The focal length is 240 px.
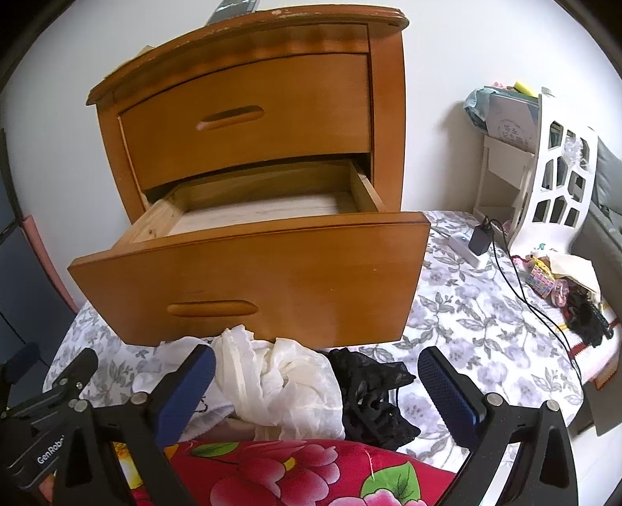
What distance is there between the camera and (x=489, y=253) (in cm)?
52.5

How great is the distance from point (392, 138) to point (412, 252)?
0.670 ft

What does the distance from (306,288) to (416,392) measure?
258 mm

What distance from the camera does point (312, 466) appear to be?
3.96 inches

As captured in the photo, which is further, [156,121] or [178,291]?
[156,121]

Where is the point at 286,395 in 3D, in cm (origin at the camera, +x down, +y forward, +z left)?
(11.9, 17.9, 2.2)

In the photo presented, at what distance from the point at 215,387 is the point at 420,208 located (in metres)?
0.784

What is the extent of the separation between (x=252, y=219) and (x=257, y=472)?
14.26 inches

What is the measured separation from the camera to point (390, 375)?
0.283 meters

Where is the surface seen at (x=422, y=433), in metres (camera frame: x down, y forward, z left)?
(0.243, 0.237, -0.154)

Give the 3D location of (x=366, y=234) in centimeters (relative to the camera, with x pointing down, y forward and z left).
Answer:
(-1.3, 16.6, -3.9)

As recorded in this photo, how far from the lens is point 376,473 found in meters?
0.097

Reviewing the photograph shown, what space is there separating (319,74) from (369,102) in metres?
0.076

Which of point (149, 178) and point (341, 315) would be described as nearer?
point (341, 315)

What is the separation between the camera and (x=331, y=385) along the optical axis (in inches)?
8.69

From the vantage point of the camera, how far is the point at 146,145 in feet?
0.963

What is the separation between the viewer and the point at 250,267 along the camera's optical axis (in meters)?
0.183

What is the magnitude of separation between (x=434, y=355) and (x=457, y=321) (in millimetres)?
375

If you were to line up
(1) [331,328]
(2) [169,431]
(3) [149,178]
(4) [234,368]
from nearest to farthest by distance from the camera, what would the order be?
(2) [169,431], (4) [234,368], (1) [331,328], (3) [149,178]

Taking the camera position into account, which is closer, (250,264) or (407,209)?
(250,264)

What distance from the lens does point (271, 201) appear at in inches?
17.76

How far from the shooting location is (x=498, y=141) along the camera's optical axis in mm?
518

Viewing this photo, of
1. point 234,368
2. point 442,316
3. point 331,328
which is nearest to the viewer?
point 234,368
